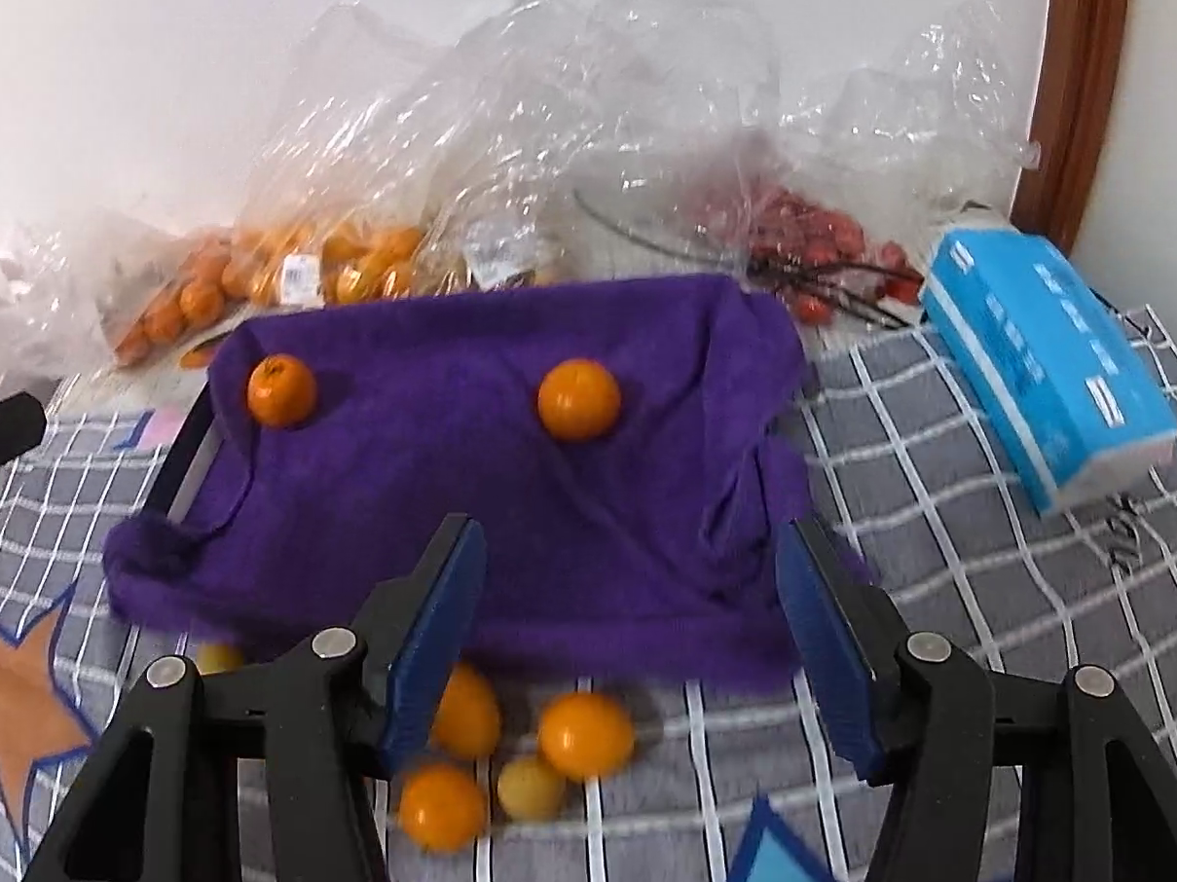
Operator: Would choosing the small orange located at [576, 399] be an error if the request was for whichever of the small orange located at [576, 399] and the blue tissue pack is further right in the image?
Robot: yes
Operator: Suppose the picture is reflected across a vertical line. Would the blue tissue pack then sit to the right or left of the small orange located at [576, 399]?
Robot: left
